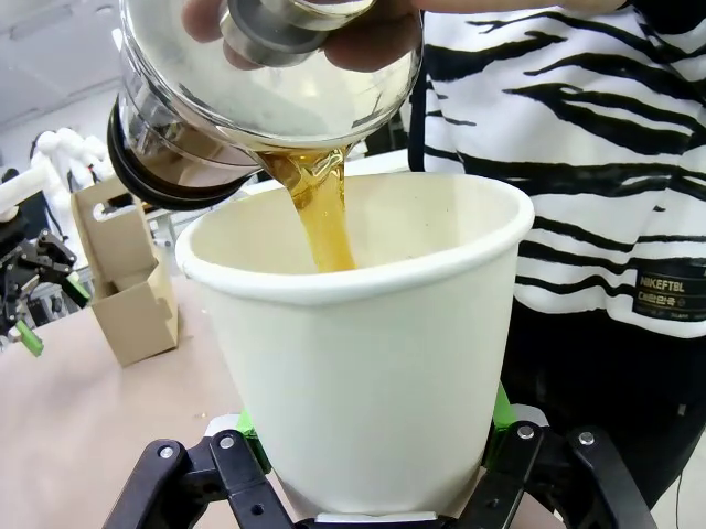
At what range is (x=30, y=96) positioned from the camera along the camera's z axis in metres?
3.57

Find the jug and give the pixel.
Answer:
(222, 99)

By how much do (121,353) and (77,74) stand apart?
527.9 cm

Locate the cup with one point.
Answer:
(364, 365)

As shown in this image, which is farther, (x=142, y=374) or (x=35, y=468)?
(x=142, y=374)

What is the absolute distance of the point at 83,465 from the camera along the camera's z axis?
0.917 feet

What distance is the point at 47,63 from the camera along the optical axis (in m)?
2.87

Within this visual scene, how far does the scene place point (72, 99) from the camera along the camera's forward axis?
4.69 meters

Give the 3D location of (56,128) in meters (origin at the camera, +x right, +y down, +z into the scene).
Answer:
(-4.596, -2.238, 4.715)

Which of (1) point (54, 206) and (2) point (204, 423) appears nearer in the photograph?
(2) point (204, 423)

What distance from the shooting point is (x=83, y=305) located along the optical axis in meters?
0.39

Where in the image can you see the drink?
(322, 211)

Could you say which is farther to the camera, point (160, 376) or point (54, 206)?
point (54, 206)

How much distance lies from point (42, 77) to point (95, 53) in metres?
0.73

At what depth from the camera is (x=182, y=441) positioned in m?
0.30

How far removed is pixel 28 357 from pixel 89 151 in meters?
1.86

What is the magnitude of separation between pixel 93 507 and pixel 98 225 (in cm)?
37.2

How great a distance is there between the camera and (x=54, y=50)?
103.45 inches

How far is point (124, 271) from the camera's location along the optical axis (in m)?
0.50

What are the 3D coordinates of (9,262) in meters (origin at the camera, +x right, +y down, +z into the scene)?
(-0.367, -0.011, 0.315)
